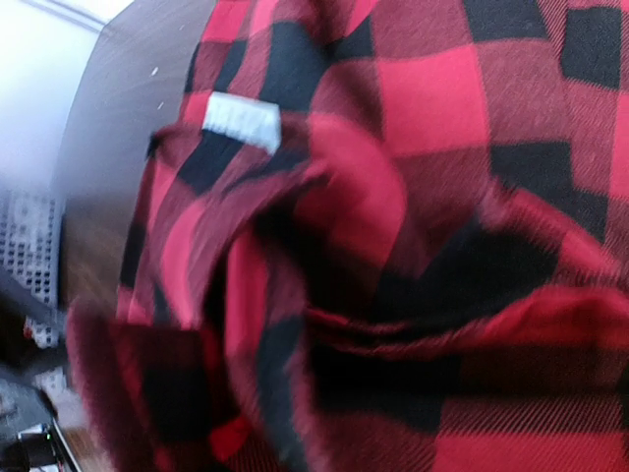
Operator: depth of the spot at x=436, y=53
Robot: I'd estimate 10.4 cm.
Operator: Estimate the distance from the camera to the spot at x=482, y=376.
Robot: Around 6.2 cm.
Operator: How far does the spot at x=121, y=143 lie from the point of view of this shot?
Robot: Looks like 27.0 cm.
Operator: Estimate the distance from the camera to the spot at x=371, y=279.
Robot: Its depth is about 9.2 cm.
